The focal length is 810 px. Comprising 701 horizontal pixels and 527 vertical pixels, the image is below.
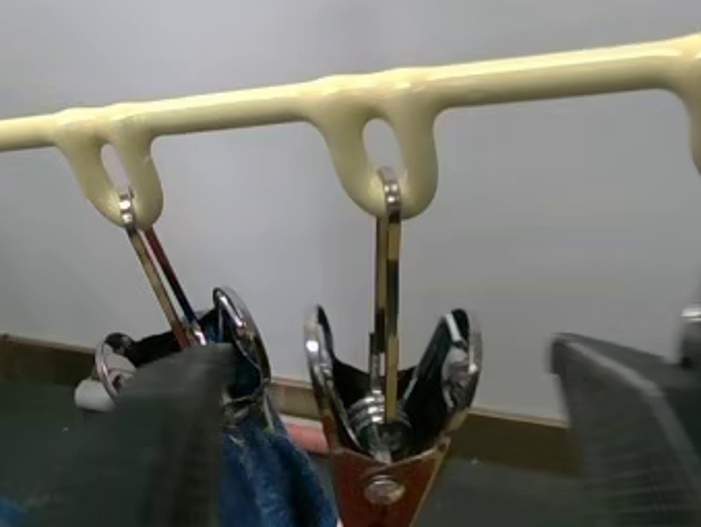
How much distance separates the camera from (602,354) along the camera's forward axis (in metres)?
0.102

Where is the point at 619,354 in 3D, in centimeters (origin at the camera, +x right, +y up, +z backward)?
(3.4, -1.1, -10.2)

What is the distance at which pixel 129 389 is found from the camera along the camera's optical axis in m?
0.087

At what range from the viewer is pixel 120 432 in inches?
3.05

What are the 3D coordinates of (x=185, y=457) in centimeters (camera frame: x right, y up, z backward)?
(-1.6, -1.9, -7.6)

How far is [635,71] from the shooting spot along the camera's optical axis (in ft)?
0.372

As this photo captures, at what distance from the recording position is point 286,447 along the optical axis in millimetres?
168

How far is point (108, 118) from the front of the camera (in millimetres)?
140

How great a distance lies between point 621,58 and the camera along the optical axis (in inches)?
4.47

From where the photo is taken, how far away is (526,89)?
119mm

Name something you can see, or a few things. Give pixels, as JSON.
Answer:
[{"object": "metal clip", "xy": [379, 406]}]
